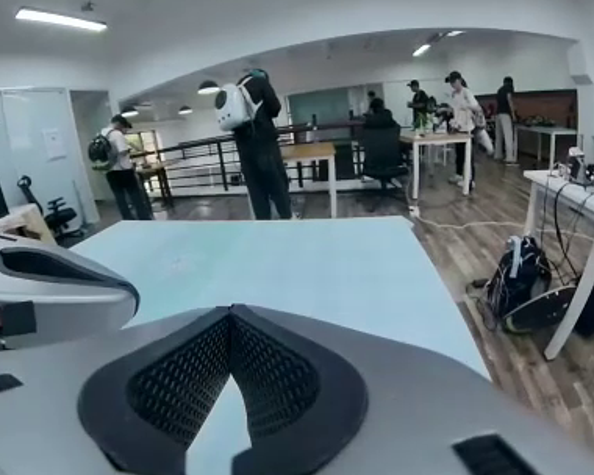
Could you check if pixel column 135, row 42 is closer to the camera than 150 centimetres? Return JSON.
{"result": false}

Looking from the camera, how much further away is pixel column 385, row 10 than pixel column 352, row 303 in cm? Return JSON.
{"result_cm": 163}

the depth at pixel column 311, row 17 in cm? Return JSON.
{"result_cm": 218}

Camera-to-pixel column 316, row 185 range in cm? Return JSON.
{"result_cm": 330}

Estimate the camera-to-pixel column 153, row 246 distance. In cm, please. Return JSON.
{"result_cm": 68}

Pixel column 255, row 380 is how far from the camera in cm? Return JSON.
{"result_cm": 10}

